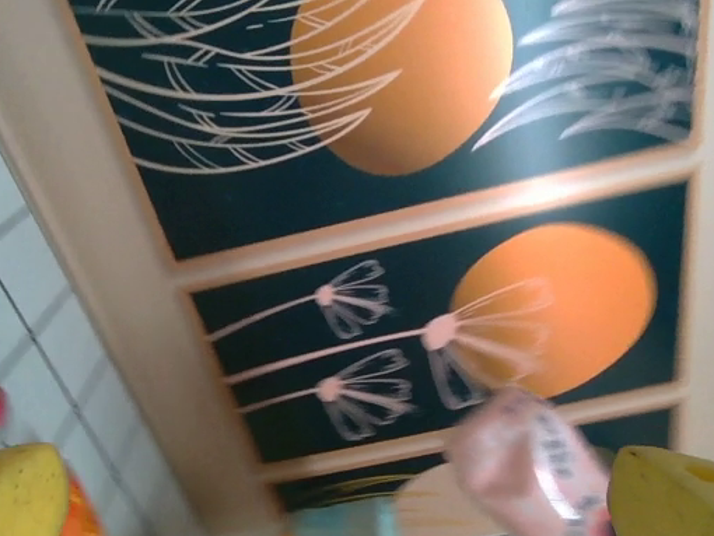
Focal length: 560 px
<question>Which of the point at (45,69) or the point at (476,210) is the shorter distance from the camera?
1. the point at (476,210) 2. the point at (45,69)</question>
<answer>2</answer>
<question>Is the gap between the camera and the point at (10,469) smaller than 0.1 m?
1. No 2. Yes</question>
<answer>2</answer>
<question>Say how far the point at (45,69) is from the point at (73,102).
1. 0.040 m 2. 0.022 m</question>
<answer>1</answer>
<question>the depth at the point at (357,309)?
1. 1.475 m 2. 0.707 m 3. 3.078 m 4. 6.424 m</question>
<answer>2</answer>
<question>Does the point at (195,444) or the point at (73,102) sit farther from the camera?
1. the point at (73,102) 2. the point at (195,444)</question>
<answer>2</answer>
